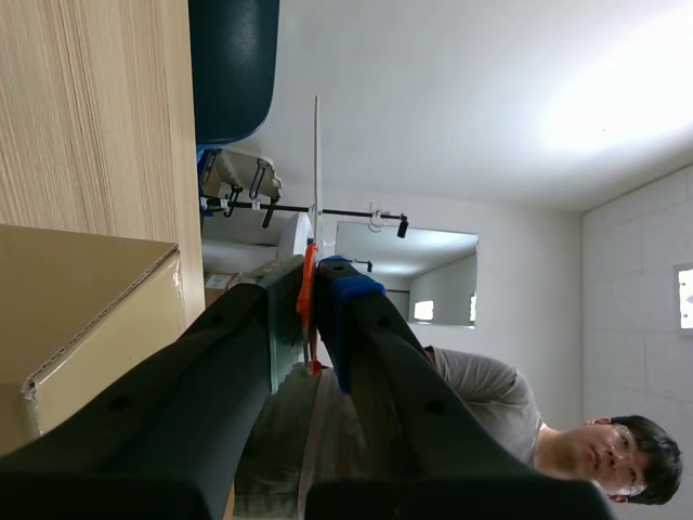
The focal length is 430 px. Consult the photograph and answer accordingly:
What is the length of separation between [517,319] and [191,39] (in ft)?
7.820

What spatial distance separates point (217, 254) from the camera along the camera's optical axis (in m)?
2.319

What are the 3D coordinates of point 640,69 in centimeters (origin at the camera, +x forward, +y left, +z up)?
(132.0, -90.9, 59.3)

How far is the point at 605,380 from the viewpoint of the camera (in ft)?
7.305

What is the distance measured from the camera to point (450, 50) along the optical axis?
1.321 m

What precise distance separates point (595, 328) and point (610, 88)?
143.2 cm

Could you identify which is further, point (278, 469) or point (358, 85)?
point (358, 85)

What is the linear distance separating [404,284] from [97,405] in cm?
282.3

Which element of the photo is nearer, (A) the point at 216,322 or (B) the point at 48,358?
(A) the point at 216,322

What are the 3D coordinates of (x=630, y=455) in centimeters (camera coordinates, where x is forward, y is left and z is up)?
(82.7, -55.0, -39.2)

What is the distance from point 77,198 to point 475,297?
7.870ft

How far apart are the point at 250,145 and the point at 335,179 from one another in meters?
0.536

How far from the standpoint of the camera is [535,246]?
2529 mm

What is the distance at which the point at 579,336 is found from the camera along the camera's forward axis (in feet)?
8.073

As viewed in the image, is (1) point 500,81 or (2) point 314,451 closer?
(2) point 314,451

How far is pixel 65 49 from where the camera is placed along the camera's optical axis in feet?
0.872

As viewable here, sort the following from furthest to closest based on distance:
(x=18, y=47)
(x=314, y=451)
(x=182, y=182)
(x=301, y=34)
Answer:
(x=301, y=34)
(x=314, y=451)
(x=182, y=182)
(x=18, y=47)

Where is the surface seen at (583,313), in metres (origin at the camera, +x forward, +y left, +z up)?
(2.467, -1.351, -0.330)

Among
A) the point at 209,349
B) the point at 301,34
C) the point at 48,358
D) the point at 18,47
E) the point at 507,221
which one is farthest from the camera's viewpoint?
the point at 507,221

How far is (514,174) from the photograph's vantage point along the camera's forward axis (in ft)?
7.042

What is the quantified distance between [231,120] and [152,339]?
425 millimetres

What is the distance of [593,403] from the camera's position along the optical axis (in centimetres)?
230.4

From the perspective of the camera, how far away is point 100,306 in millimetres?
146
